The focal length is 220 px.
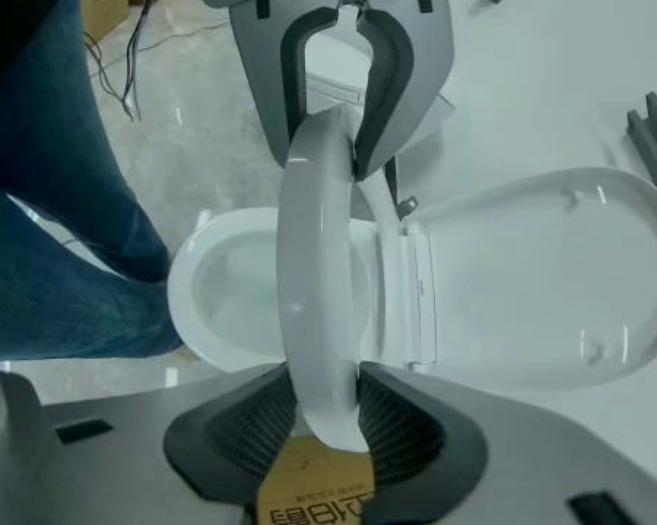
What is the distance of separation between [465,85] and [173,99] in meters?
1.373

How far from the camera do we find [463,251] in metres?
0.432

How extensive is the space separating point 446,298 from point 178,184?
956 millimetres

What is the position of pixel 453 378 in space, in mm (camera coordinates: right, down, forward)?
(253, 240, 385)

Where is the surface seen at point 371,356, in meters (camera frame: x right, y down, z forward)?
(0.088, 0.195, 0.429)

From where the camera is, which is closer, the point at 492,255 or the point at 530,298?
the point at 530,298

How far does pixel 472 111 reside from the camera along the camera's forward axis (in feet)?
2.289

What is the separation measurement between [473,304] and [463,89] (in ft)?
3.259

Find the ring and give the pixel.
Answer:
(319,299)

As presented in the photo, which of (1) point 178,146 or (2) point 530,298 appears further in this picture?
(1) point 178,146

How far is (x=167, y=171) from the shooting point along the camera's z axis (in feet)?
2.311

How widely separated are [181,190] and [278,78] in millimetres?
850

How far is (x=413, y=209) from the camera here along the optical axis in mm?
707

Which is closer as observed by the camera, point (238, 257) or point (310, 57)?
point (238, 257)

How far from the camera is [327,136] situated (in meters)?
0.108

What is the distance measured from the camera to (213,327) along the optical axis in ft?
1.290

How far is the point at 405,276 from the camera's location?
0.497m

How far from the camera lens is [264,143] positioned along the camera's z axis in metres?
0.910
